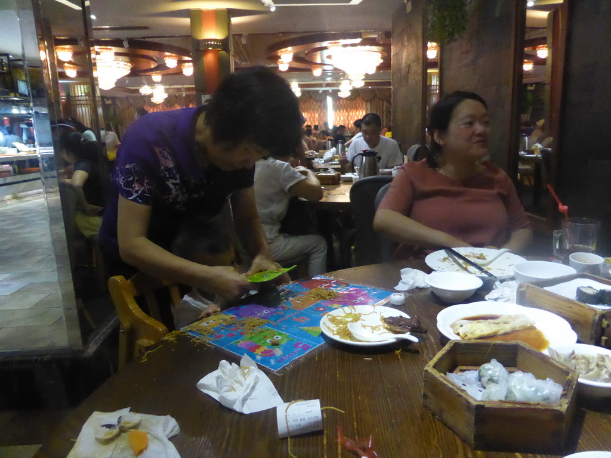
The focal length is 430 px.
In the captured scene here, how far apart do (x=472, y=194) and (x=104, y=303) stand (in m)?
2.09

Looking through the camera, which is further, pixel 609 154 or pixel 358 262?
pixel 358 262

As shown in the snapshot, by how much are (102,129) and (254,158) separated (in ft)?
4.95

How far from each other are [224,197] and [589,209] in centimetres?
204

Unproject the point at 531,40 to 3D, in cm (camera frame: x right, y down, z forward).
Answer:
(157, -130, 295)

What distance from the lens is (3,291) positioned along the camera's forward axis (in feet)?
13.2

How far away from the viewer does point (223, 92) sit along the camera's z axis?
1.36 m

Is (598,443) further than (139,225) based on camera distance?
No

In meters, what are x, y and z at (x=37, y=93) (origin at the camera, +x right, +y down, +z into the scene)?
(-1.24, -0.62, 1.97)

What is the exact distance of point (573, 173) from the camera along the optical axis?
2531 mm

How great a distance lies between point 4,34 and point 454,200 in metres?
2.30

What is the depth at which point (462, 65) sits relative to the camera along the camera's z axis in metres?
4.12

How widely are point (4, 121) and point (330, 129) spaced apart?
16.1 m

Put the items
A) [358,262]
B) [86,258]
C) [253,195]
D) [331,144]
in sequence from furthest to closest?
[331,144] → [358,262] → [86,258] → [253,195]

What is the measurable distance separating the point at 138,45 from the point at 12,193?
13.4 ft

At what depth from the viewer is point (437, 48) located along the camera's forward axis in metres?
4.81

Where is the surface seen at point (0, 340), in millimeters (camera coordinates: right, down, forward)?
(-2099, 769, 2934)

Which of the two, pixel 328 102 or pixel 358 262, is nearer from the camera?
pixel 358 262

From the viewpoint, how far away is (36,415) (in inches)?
90.8

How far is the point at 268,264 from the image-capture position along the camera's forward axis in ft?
5.56

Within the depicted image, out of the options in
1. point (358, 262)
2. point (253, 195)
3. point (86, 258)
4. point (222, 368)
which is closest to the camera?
point (222, 368)

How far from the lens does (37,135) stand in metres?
2.01

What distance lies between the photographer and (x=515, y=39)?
3043mm
